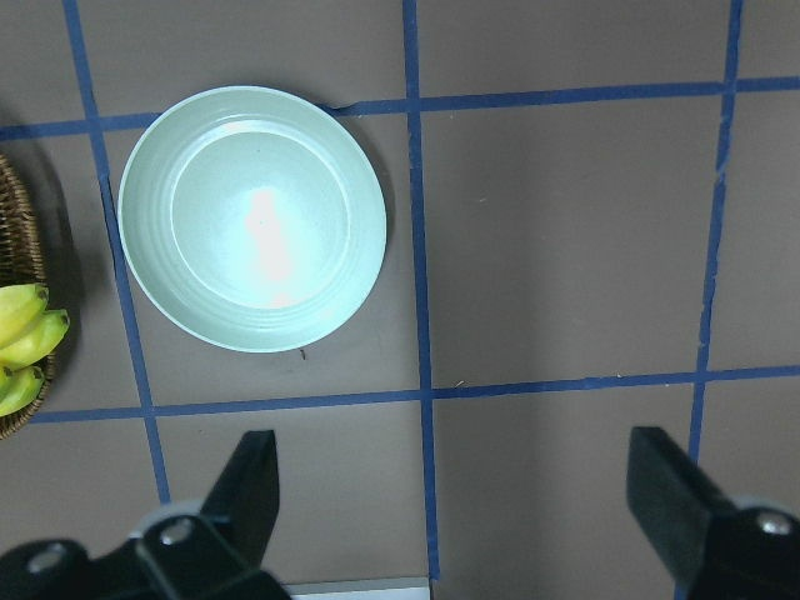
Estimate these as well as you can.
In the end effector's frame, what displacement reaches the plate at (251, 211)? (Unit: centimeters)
14.0 cm left, 4.3 cm up, 30.1 cm forward
